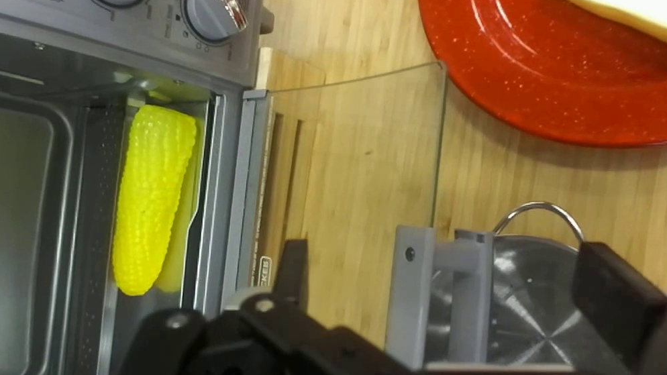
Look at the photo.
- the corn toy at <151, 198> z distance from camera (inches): 15.4
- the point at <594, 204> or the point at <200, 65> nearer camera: point at <594, 204>
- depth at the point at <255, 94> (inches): 14.6
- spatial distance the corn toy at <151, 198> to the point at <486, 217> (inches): 10.0
